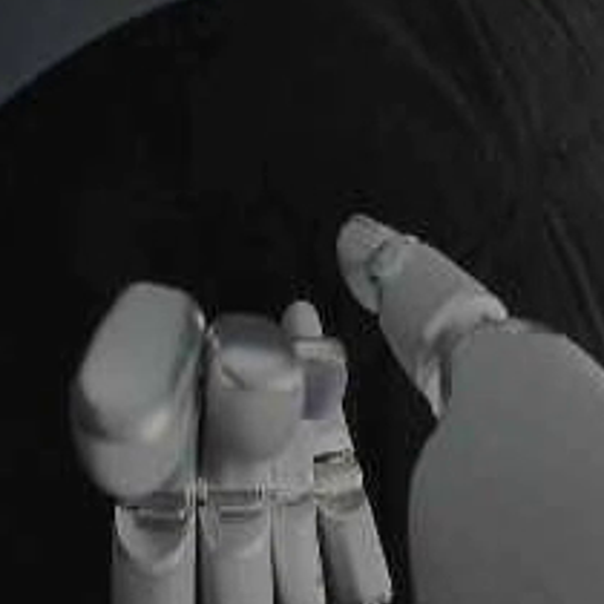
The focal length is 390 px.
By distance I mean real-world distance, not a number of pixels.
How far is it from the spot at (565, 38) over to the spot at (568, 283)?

about 30.1 inches

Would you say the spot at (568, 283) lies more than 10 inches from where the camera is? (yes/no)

yes

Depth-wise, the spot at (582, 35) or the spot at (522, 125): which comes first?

the spot at (522, 125)

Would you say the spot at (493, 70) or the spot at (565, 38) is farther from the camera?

the spot at (565, 38)

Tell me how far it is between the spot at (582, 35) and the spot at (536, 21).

about 13.2 inches

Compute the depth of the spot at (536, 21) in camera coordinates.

about 38.6 inches

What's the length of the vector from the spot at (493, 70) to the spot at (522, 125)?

about 5.3 inches

